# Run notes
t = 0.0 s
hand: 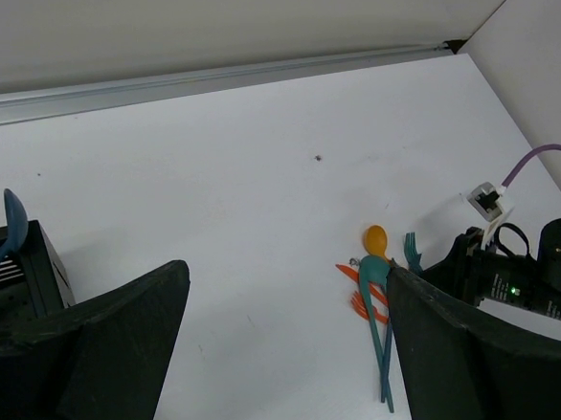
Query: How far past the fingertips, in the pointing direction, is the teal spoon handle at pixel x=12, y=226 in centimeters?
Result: 7.8 cm
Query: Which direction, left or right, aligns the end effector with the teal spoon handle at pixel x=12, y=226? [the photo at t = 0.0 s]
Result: Left
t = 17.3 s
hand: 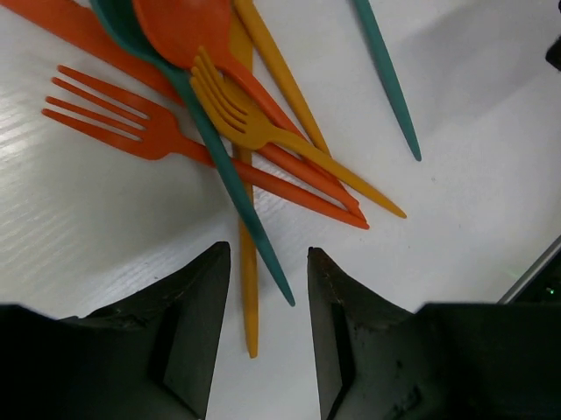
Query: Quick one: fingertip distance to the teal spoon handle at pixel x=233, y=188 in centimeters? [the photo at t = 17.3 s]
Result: 3.2 cm
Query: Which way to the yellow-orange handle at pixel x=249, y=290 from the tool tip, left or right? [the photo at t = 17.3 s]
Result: Left
